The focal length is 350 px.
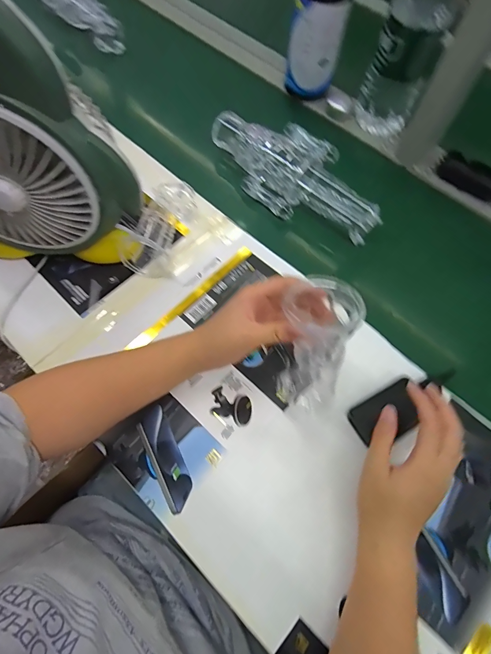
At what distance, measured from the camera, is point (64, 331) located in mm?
442

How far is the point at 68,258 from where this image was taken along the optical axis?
482mm

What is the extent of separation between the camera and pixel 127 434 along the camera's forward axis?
1.309 ft

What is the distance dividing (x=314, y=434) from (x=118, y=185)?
0.38 meters

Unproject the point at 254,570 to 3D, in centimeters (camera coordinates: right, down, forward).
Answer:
(0.9, 25.2, 35.7)

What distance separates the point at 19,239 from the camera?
0.46m

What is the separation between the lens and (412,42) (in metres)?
0.49

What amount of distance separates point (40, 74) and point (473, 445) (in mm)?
587

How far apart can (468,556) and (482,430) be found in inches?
5.37

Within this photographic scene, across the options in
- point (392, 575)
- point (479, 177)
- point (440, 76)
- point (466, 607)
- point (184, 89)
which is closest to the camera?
point (392, 575)

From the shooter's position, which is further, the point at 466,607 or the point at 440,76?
the point at 440,76

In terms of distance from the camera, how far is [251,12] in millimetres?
1736

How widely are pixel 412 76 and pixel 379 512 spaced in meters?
0.62

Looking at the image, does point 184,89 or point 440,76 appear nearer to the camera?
point 440,76

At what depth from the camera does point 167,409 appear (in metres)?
0.41

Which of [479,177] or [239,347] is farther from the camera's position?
[479,177]

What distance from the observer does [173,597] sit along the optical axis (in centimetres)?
38.4

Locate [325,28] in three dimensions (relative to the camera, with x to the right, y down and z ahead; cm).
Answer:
(12.7, -47.5, 54.8)

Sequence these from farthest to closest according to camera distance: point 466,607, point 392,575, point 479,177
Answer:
point 479,177 → point 466,607 → point 392,575

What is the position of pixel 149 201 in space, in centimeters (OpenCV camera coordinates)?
(-13.0, -17.1, 46.8)

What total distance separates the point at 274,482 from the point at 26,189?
41.8 cm

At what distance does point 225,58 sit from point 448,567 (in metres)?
1.34

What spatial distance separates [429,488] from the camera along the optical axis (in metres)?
0.29
